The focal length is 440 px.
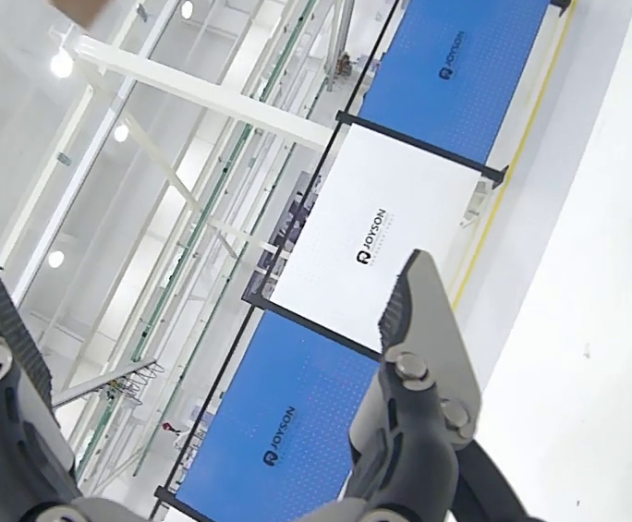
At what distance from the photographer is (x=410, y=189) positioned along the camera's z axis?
9.794 ft

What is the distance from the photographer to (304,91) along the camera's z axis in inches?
300.21

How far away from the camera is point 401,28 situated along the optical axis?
3.177m

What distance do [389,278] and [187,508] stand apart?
6.148ft

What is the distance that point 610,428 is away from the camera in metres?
0.317

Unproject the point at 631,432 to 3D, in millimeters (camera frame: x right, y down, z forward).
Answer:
(188, 103, 298)

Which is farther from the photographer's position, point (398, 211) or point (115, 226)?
point (115, 226)

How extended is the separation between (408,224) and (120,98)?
2.975 meters

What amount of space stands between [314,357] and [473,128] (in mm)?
1782

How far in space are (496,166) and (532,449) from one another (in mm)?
2899

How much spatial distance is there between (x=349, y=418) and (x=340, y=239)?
1.086m

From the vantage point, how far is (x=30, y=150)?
4.586m

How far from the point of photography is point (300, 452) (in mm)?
2698

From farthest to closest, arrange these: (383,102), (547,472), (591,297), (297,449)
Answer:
1. (383,102)
2. (297,449)
3. (591,297)
4. (547,472)

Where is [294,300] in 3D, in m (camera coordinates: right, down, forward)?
(-0.138, 0.251, 2.852)

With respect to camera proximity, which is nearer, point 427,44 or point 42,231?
point 427,44

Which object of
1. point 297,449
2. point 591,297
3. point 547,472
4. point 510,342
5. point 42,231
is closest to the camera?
point 547,472

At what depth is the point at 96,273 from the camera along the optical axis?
5.908m

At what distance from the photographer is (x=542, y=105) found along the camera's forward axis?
2.864 meters

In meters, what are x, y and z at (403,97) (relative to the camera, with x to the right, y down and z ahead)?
(0.578, -1.094, 3.095)

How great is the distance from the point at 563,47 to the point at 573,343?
3197 mm

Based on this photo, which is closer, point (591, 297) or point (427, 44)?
point (591, 297)

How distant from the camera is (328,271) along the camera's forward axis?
9.459 ft
